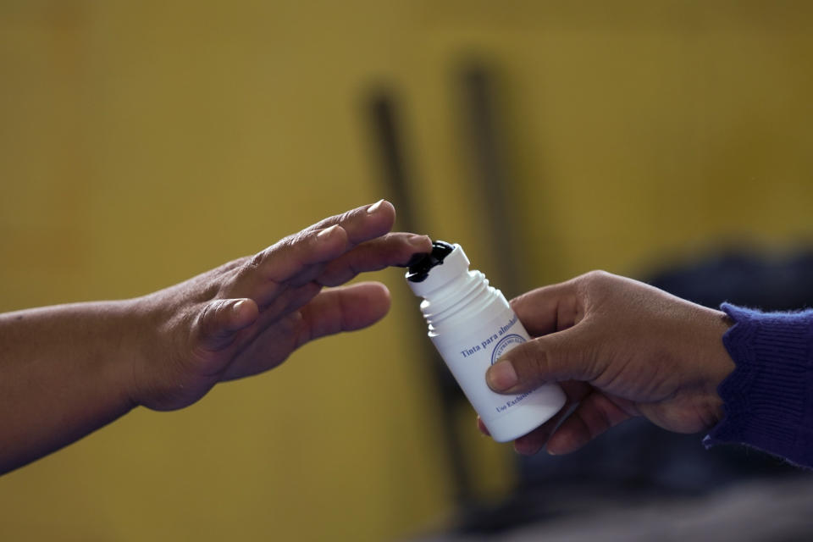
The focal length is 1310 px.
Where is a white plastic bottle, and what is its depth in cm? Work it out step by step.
Position in the image: (478, 340)
Opposite edges: (434, 243), (528, 431)
Apparent size = √((528 - 434)² + (431 - 243)²) = 210 px
Real size ≈ 9.3 cm
Distance from the camera = focal length × real size / apparent size = 1310 × 9.3 / 210 = 58.0 cm
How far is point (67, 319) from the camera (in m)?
0.640
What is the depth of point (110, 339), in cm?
62.6
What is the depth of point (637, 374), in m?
0.615
